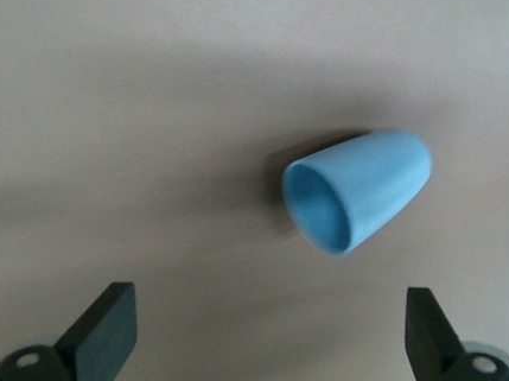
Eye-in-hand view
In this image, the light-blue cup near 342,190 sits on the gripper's right.
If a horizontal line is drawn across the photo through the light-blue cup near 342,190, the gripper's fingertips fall below it.
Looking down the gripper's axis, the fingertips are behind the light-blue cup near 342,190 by 145 mm.
